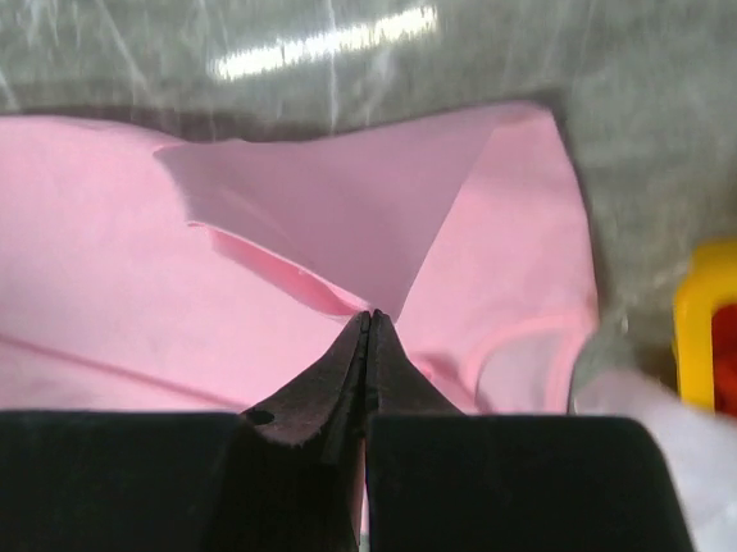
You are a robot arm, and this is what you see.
Q: Depth to the point at <462, 407>, please.
A: 0.331 metres
Q: Depth to the point at <426, 290>, please.
A: 0.299 metres
Q: Depth to the point at <732, 158>, please.
A: 0.213 metres
